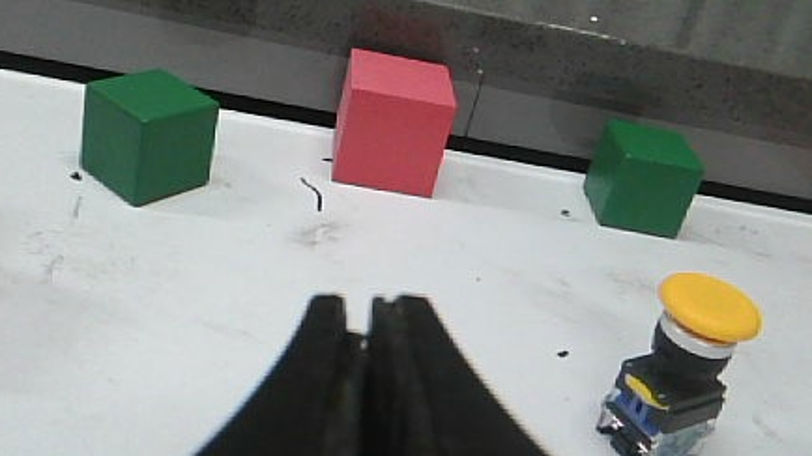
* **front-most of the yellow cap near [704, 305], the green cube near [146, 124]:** the yellow cap
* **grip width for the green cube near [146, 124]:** 2.6 inches
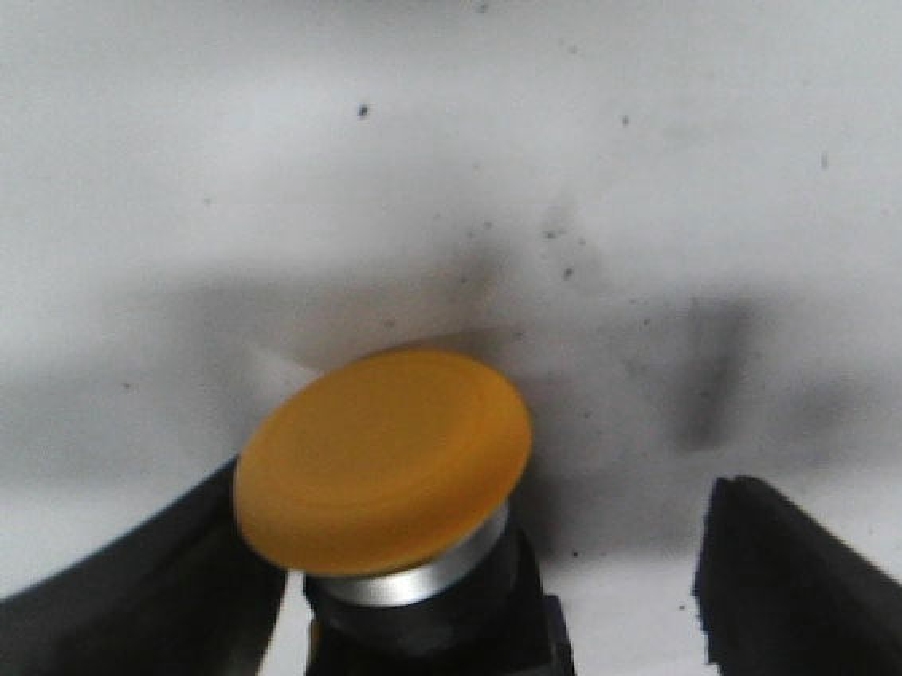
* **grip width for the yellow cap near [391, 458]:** 1.5 inches
